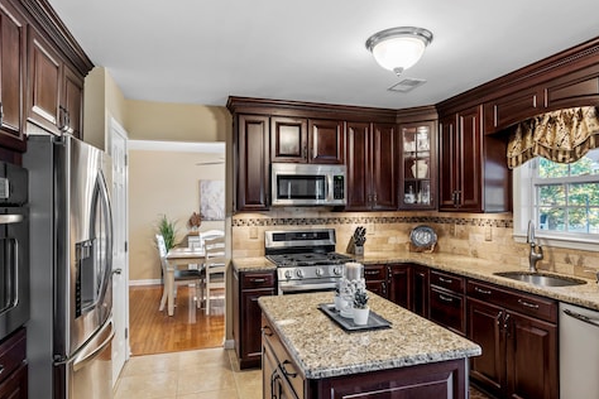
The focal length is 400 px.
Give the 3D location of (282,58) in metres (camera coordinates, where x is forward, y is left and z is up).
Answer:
(2.76, 0.12, 0.98)

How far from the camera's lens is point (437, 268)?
3.41 metres

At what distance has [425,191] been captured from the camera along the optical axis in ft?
13.6

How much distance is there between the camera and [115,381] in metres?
3.23

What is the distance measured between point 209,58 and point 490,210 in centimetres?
265

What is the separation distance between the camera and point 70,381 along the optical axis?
6.36 ft

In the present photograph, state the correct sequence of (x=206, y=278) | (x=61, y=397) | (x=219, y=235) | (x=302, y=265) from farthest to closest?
(x=219, y=235), (x=206, y=278), (x=302, y=265), (x=61, y=397)

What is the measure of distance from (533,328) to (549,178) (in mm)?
1384

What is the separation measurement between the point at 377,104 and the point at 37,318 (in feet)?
10.9

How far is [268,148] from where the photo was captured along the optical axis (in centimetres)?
382

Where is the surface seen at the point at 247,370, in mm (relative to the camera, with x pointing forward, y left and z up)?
(3457, 459, -1504)

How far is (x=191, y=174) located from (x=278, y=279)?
14.7 ft

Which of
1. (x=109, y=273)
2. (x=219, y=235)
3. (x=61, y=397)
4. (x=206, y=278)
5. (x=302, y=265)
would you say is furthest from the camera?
(x=219, y=235)

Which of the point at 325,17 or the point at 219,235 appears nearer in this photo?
the point at 325,17

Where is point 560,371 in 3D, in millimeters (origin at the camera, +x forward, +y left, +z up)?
(2311, -1554, -1026)

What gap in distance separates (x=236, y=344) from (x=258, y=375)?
39cm

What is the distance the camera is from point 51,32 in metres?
2.20

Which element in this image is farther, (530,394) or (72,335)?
(530,394)

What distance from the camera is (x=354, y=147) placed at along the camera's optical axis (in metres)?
4.11

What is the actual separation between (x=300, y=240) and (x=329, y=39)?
2187 mm

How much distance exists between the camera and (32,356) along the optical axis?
1844 millimetres

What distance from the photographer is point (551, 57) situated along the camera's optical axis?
268 cm

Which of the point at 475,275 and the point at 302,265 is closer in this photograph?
the point at 475,275
